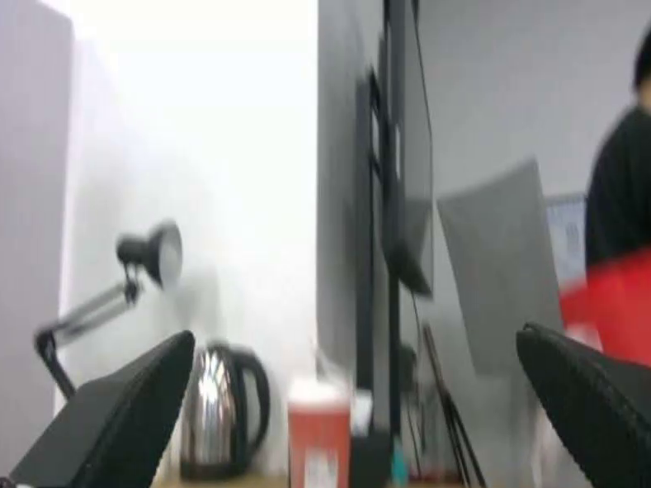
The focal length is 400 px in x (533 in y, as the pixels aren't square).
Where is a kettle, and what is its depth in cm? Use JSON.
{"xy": [218, 448], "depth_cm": 89.4}
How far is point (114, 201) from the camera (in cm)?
120.4
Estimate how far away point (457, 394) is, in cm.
297.5
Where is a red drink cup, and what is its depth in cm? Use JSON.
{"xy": [319, 405], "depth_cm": 45.7}
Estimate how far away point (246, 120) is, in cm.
108.3
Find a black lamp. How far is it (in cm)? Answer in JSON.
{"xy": [157, 253], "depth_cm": 88.2}
